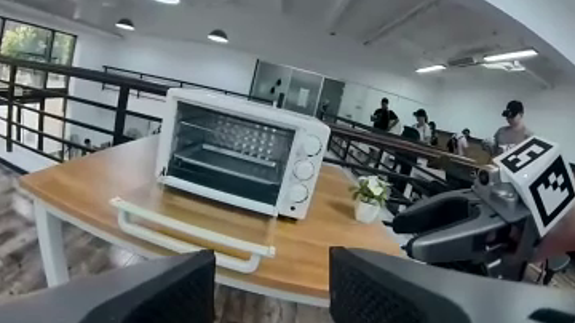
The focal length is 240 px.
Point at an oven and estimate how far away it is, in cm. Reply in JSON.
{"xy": [240, 155], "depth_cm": 84.6}
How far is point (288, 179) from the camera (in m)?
0.60
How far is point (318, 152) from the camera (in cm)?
57.8
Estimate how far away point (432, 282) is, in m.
0.06
